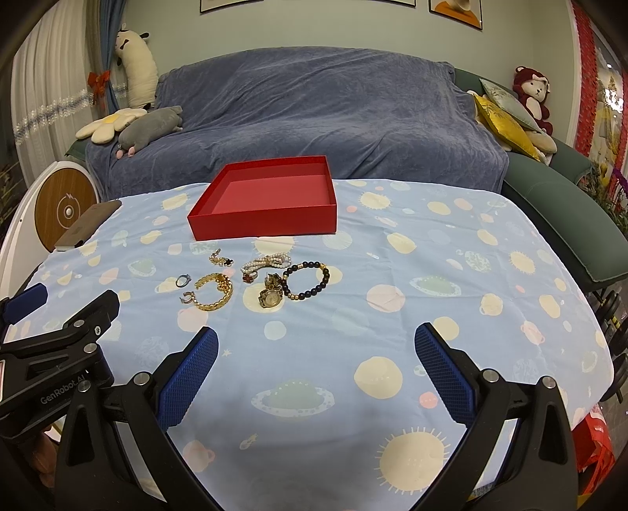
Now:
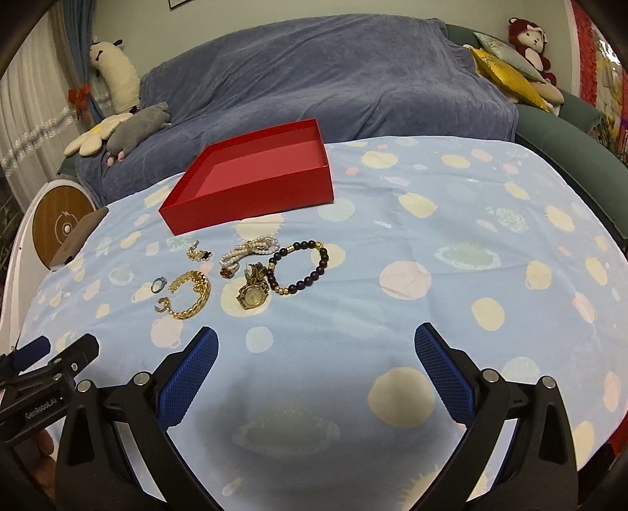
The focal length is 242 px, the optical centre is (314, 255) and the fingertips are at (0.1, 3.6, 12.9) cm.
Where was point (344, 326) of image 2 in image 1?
[339, 326]
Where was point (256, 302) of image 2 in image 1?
[273, 303]
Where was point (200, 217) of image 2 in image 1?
[223, 229]
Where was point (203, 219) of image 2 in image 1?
[225, 231]
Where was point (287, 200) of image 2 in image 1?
[299, 227]
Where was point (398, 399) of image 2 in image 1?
[376, 378]
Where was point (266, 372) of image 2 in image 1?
[279, 354]
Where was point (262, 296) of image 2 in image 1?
[278, 299]
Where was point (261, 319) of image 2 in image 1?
[277, 316]
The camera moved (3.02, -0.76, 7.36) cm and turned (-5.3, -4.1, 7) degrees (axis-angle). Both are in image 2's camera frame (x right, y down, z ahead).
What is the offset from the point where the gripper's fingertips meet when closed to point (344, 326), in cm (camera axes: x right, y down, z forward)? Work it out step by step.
Match in image 1: (339, 326)
Lens distortion: too large to triangulate
Depth by eye ≈ 18.6 cm
Right of the camera ≈ 2.4 cm
Down from the camera ≈ 5.6 cm
Offset = (right, down, depth) - fingertips = (2.4, 5.6, 18.6) - (0.1, 3.6, 12.9) = (2.3, 2.0, 5.7) cm
Between the fingers? no
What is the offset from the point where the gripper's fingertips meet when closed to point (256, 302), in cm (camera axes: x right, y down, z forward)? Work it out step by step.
Match in image 1: (273, 303)
Lens distortion: small
Without the rotation = (273, 303) rotated by (5.3, 4.1, -7) degrees = (296, 283)
Disparity in x = 296 - 256 = 40 px
Pixels from centre = 296 - 314 = -18 px
Depth = (focal length × move right - pixels from centre × move ahead) / disparity = (242 × 3.02 - (-18) × 7.36) / 40 = (730.84 - (-132.48)) / 40 = 863.32 / 40 = 21.6 cm
Right of the camera ≈ -5.4 cm
Down from the camera ≈ 4.4 cm
Offset = (right, down, depth) - fingertips = (-5.4, 4.4, 21.6) - (0.1, 3.6, 12.9) = (-5.5, 0.8, 8.7) cm
Between the fingers? no
